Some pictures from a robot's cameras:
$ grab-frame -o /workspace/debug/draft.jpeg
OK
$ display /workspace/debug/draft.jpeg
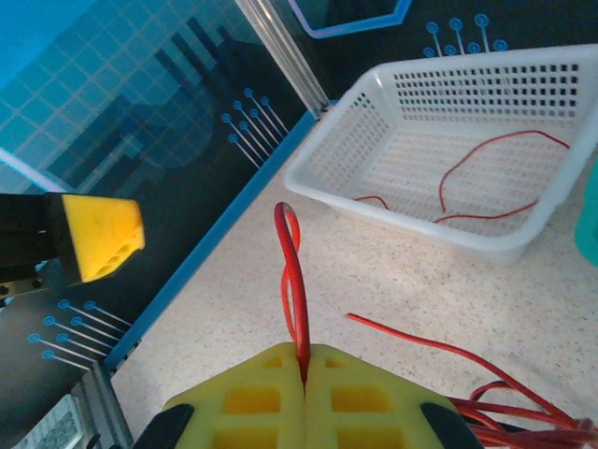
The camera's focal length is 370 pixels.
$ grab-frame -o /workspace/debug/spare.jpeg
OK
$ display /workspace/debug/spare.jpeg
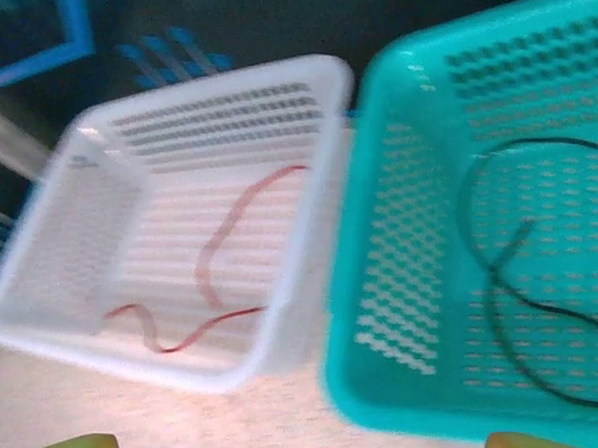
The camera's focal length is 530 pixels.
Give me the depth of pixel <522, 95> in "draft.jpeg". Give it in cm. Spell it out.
Forty-five centimetres
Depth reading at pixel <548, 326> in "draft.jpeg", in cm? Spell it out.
Thirty-five centimetres
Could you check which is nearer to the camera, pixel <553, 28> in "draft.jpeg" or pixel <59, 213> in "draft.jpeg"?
Pixel <59, 213> in "draft.jpeg"
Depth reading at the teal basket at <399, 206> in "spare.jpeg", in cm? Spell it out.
Thirty-five centimetres
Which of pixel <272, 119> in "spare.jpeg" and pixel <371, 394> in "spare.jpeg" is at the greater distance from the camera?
Pixel <272, 119> in "spare.jpeg"
